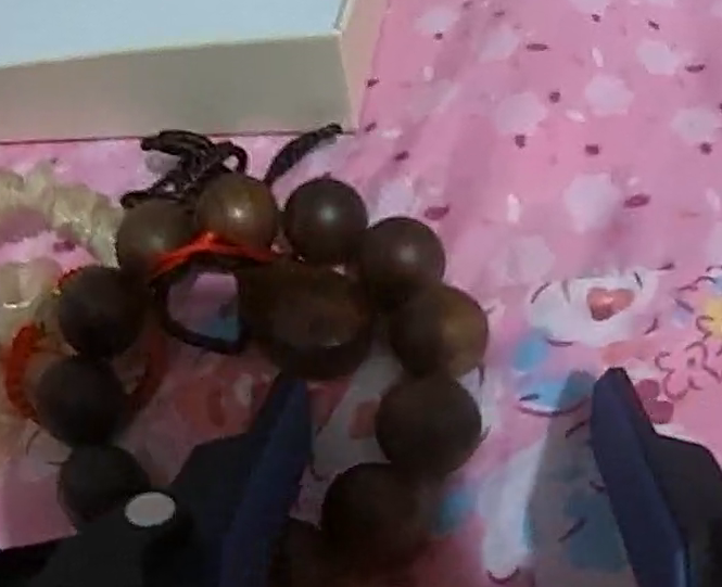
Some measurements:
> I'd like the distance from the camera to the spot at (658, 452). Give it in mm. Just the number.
88
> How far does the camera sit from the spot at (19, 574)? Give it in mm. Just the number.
75
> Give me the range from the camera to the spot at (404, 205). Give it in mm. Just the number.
163
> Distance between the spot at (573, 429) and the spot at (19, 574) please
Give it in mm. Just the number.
99
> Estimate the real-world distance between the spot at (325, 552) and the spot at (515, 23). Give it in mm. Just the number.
166
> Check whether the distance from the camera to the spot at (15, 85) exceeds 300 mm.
no
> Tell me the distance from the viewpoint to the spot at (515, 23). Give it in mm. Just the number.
197
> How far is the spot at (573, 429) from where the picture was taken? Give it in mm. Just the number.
123
